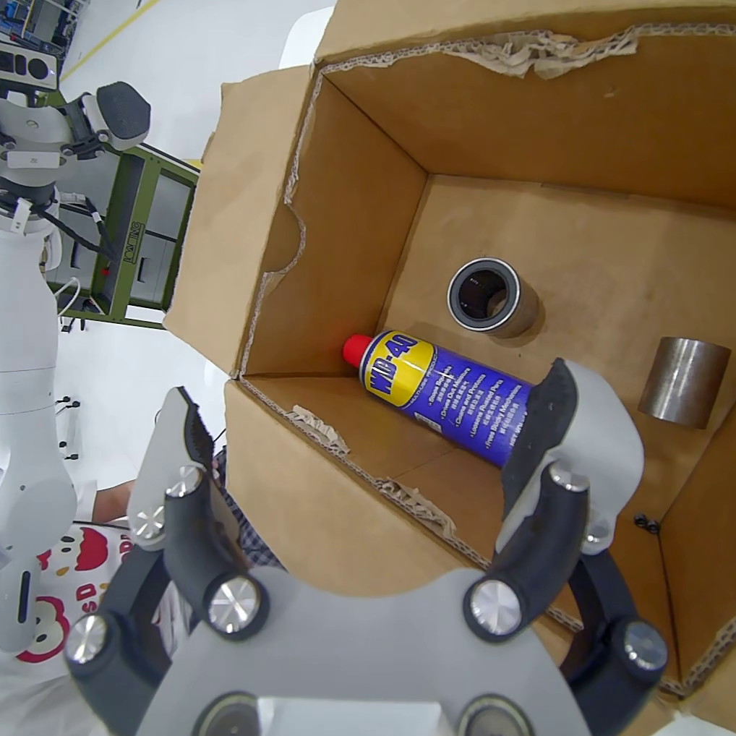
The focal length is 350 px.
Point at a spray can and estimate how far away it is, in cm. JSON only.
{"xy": [468, 401], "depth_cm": 24.8}
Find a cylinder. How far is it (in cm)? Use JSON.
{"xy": [684, 382], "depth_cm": 19.7}
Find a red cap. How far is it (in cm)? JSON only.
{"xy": [356, 345], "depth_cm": 32.7}
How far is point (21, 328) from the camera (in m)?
0.338
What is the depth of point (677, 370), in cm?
19.9
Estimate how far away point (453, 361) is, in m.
0.269
